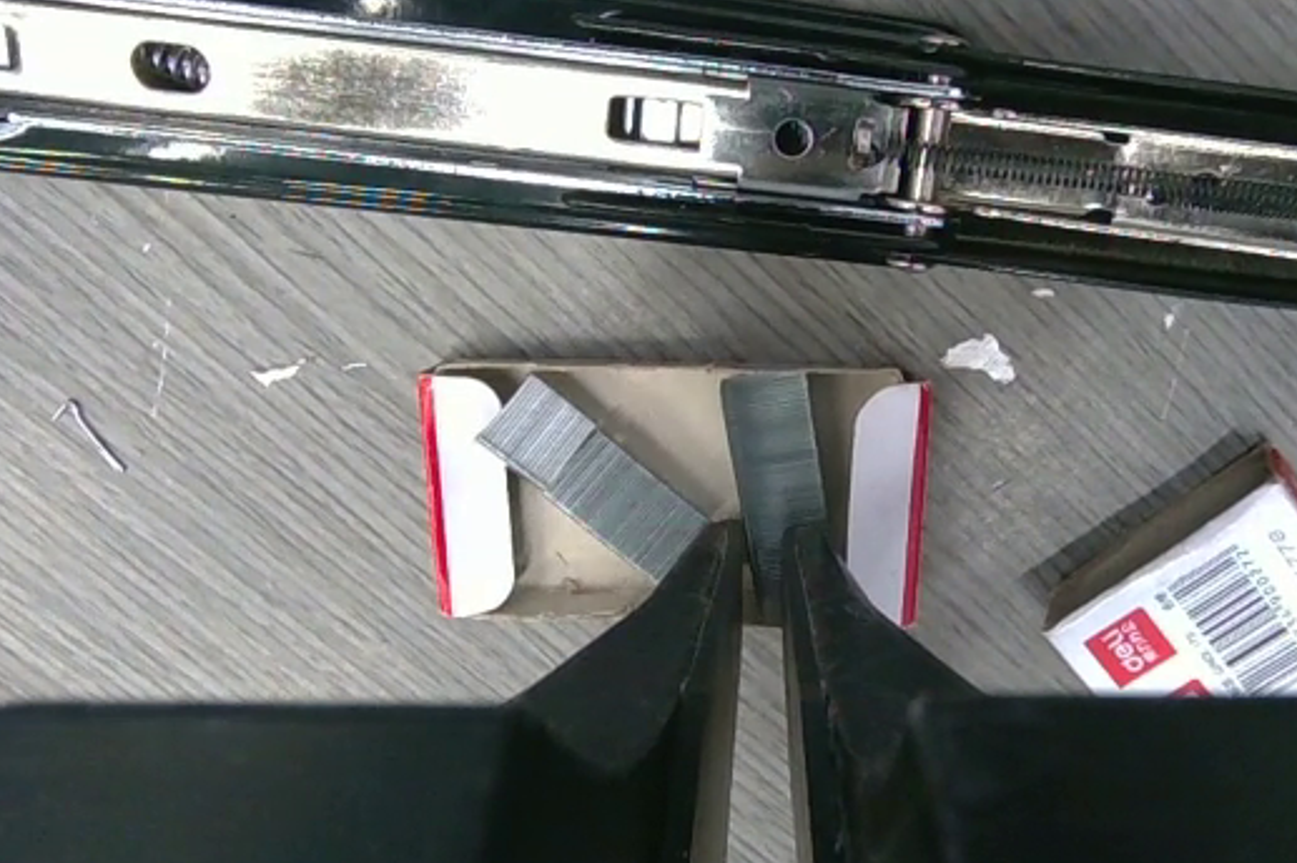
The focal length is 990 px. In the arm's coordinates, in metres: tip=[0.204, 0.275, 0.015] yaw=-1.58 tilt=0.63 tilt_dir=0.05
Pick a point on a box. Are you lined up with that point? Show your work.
Box: at (513, 558)
Going straight down, the gripper lands at: (759, 548)
Offset right in the image: about -0.038 m
Offset up in the image: about -0.002 m
Image right, in the arm's axes = (cos(yaw), sin(yaw)) = (cos(-1.58), sin(-1.58)) = (-0.009, -1.000)
Image up, in the arm's axes = (-sin(yaw), cos(yaw)) = (1.000, -0.009)
Move = offset right * image right + offset up * image up = -0.038 * (-0.009, -1.000) + (-0.002) * (1.000, -0.009) = (-0.002, 0.038) m
Goal = tip + move = (0.204, 0.275) + (-0.002, 0.038) = (0.202, 0.313) m
Length of the move = sqrt((-0.002)^2 + 0.038^2) = 0.038 m
Lined up (within 0.02 m)? 0.038 >= 0.02, so no
